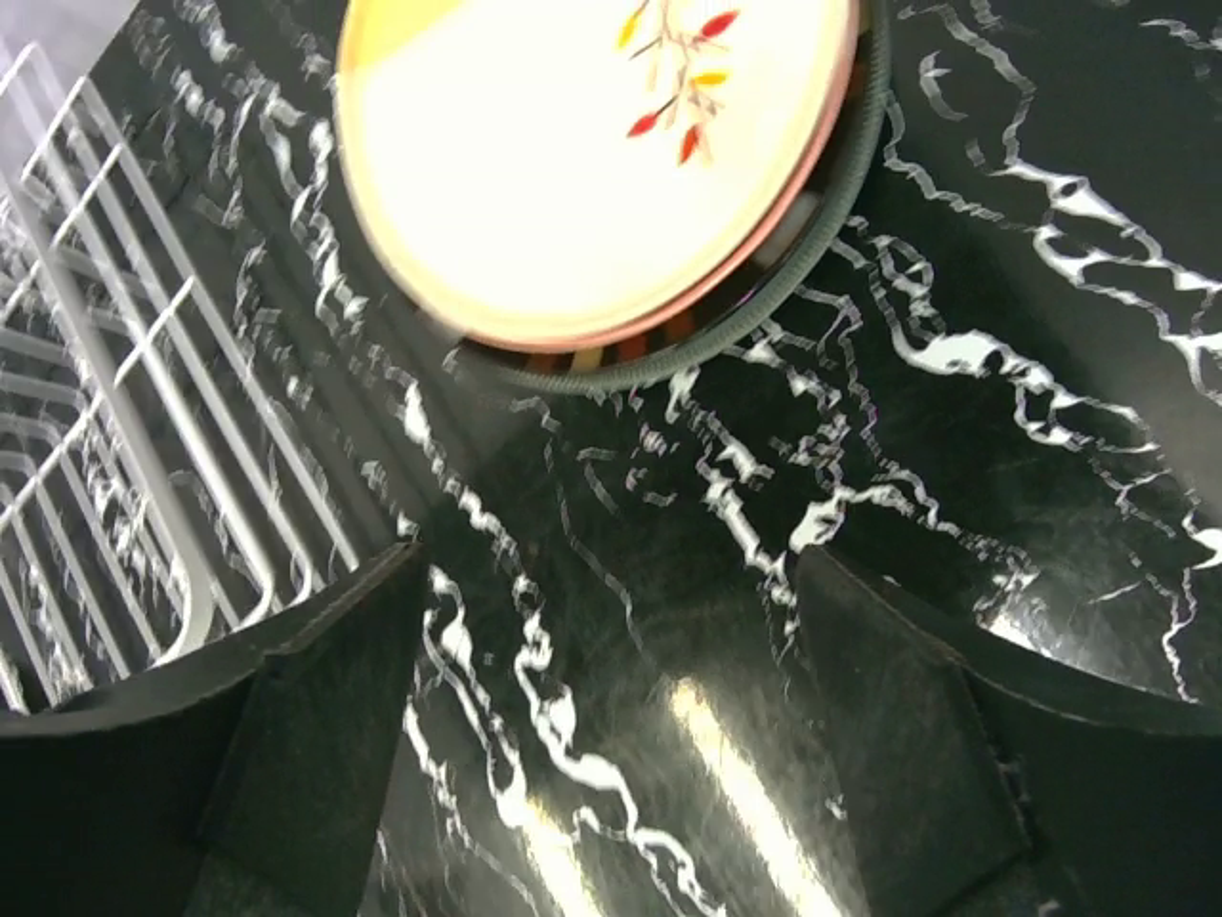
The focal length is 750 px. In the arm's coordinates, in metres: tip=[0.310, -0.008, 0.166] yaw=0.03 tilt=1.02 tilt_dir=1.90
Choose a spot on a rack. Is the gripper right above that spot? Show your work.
Rack: pixel (117, 463)
Spot straight below the gripper: (786, 544)
Gap right in the image ≈ -0.408 m
Gap up in the image ≈ 0.049 m
Image right, in the arm's axes = (cos(yaw), sin(yaw)) = (cos(0.03), sin(0.03)) = (1.000, 0.030)
Image up, in the arm's axes = (-sin(yaw), cos(yaw)) = (-0.030, 1.000)
Move = gap right × image right + gap up × image up = -0.408 × (1.000, 0.030) + 0.049 × (-0.030, 1.000) = (-0.409, 0.037) m
Target = tip + move = (0.310, -0.008) + (-0.409, 0.037) = (-0.099, 0.029) m
Distance to move = √((-0.409)² + 0.037²) = 0.411 m
Lined up (within 0.02 m)? 0.411 ≥ 0.02, so no
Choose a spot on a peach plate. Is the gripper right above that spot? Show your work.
Peach plate: pixel (548, 266)
Spot straight below the gripper: (786, 544)
Gap right in the image ≈ -0.074 m
Gap up in the image ≈ 0.104 m
Image right, in the arm's axes = (cos(yaw), sin(yaw)) = (cos(0.03), sin(0.03)) = (1.000, 0.030)
Image up, in the arm's axes = (-sin(yaw), cos(yaw)) = (-0.030, 1.000)
Move = gap right × image right + gap up × image up = -0.074 × (1.000, 0.030) + 0.104 × (-0.030, 1.000) = (-0.077, 0.102) m
Target = tip + move = (0.310, -0.008) + (-0.077, 0.102) = (0.233, 0.094) m
Distance to move = √((-0.077)² + 0.102²) = 0.128 m
Lined up (within 0.02 m)? 0.128 ≥ 0.02, so no
